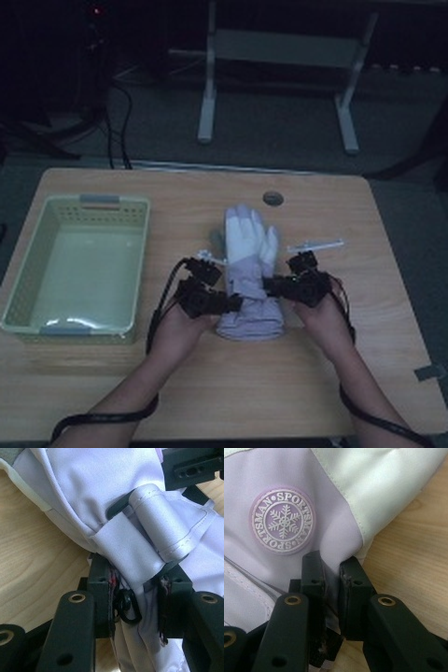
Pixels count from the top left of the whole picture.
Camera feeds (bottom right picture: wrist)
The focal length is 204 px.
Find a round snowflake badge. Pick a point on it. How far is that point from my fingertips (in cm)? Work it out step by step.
Where the fingertips would meet: at (323, 571), depth ≈ 11.2 cm
Round snowflake badge: at (282, 519), depth ≈ 8.2 cm
Forward = object depth - fingertip depth = 8.2 - 11.2 = -3.0 cm
Right of the fingertips ≈ -1.9 cm
Down from the fingertips ≈ -2.3 cm
Total distance = √(forward² + right² + down²) = √((-3.0)² + (-1.9)² + (-2.3)²) = 4.2 cm
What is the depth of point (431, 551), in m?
0.14
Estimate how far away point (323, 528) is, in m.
0.09
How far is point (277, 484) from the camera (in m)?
0.08
